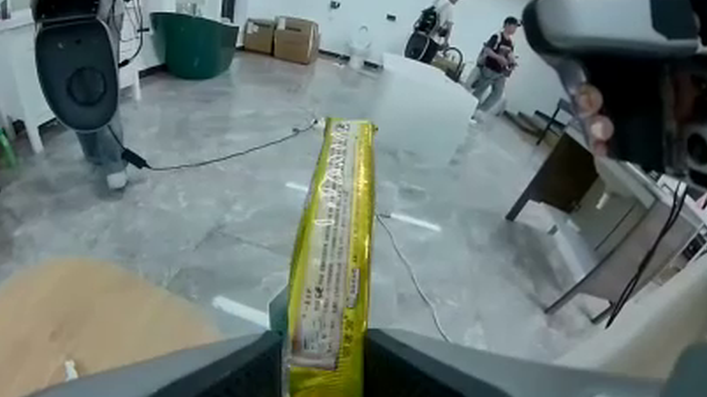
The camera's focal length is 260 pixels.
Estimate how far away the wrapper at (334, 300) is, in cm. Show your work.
Physical span ≈ 3.5 cm
Edges: (288, 300), (369, 301)
Span in pixels = √((369 − 288)² + (301 − 300)²) = 81 px
Distance from the camera = focal length × physical span / span in pixels = 260 × 3.5 / 81 = 11.2 cm
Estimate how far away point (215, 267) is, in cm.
93.4
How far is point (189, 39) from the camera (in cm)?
213.4
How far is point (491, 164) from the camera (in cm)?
237.8
